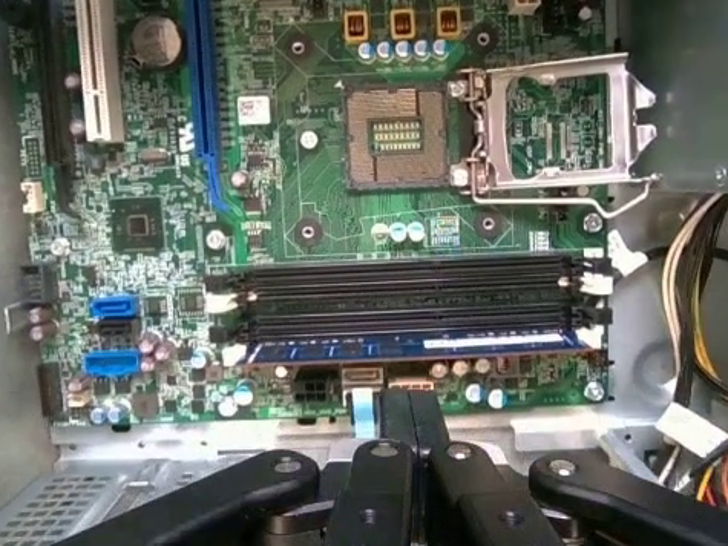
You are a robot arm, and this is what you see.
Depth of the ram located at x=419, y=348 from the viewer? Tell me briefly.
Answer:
It's 0.240 m away.
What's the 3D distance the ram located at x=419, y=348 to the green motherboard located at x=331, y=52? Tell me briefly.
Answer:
0.124 m or so.
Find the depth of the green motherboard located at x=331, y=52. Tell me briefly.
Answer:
It's roughly 0.241 m from the lens.
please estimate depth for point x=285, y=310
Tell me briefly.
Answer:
Looks like 0.253 m.
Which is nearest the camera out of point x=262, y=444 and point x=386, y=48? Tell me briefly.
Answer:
Point x=386, y=48 is closer to the camera.
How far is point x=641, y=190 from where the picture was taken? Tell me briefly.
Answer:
0.232 m or so.
